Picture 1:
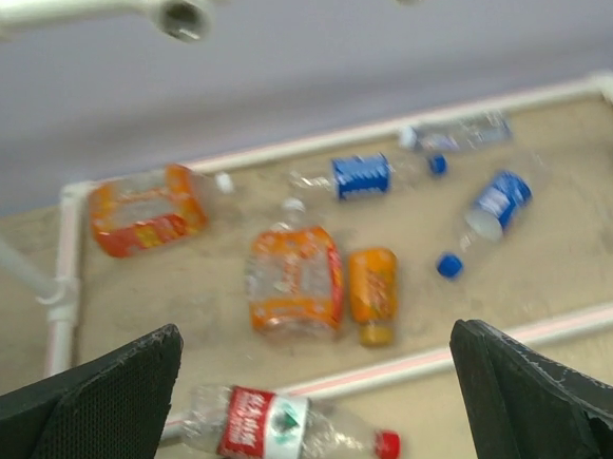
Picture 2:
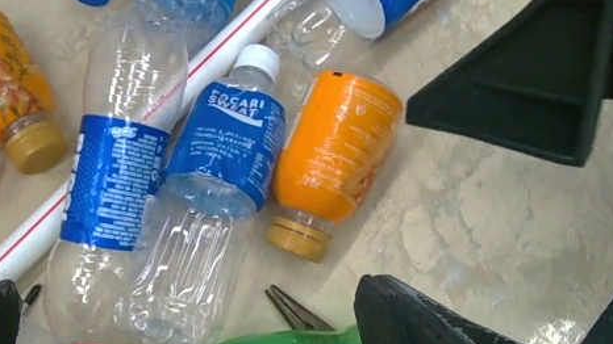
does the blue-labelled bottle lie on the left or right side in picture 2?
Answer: left
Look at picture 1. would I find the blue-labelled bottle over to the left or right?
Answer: right
